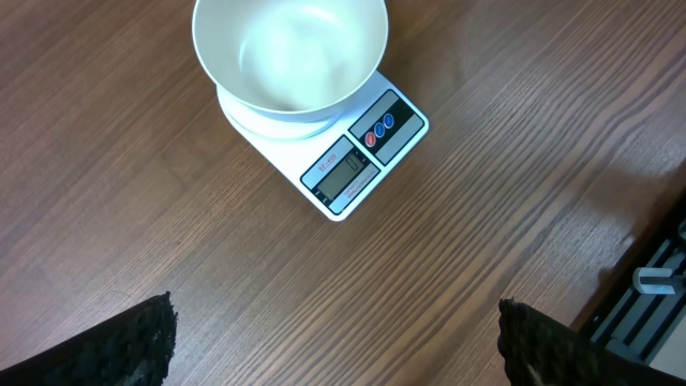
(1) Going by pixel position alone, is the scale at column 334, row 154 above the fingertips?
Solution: yes
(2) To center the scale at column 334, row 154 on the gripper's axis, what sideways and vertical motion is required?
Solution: 0.9 centimetres to the left; 5.1 centimetres down
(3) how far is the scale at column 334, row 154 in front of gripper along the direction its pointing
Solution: 27.0 centimetres
